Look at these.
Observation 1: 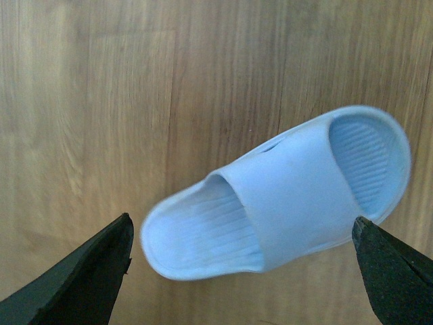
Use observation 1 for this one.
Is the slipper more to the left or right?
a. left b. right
b
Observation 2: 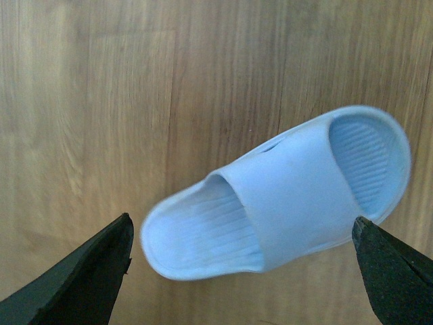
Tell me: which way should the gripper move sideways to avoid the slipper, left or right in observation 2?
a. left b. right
a
